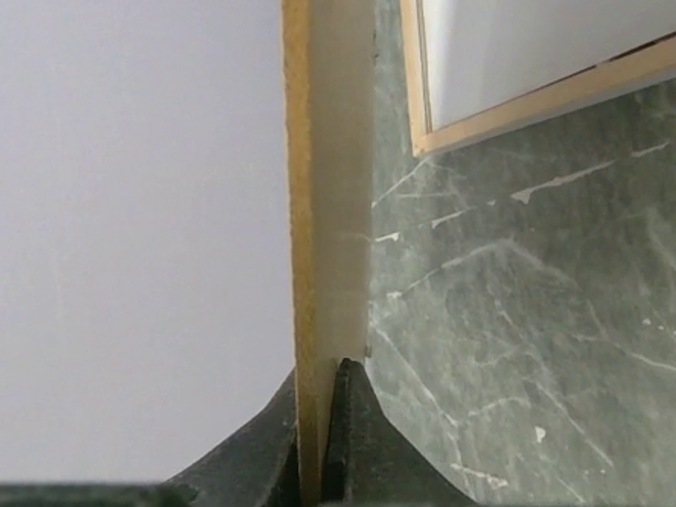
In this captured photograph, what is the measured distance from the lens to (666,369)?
1.239 ft

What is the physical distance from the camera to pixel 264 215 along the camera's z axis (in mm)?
708

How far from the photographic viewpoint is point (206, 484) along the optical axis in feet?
0.250

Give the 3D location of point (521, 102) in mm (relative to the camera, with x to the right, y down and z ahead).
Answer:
(131, -107, 469)

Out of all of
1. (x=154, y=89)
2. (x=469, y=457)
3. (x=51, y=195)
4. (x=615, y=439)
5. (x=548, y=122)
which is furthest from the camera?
(x=154, y=89)

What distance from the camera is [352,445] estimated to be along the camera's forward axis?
0.297 feet

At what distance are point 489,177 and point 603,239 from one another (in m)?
0.125

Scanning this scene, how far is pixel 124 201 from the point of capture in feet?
2.136

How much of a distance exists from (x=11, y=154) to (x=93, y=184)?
2.93 inches

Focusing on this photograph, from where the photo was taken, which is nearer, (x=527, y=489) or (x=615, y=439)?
(x=615, y=439)

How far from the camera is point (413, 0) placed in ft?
1.907

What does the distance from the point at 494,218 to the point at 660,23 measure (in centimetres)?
18.8

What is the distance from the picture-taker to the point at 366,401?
111 millimetres

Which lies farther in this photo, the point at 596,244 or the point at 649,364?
the point at 596,244

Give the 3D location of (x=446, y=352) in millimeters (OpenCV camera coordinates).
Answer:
(99, 90, 590)

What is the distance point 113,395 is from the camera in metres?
0.624

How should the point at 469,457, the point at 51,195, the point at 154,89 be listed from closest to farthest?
the point at 469,457 < the point at 51,195 < the point at 154,89

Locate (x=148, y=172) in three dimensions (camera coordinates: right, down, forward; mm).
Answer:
(-187, -79, 664)

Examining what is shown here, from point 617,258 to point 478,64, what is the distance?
0.199 metres

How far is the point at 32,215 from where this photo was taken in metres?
0.616

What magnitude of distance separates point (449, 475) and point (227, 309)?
10.85 inches

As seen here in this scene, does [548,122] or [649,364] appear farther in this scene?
[548,122]
